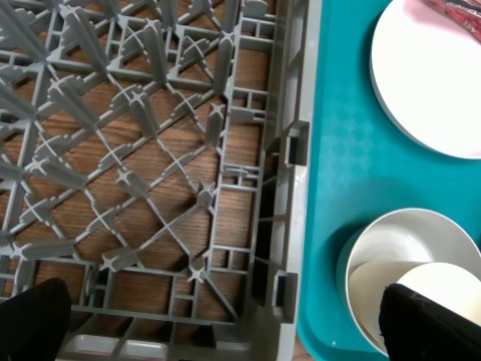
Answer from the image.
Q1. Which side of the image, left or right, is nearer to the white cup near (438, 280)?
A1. Right

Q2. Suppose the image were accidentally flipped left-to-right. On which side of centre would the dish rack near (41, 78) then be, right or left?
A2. Right

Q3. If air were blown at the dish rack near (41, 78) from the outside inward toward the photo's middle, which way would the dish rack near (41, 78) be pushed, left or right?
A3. Right

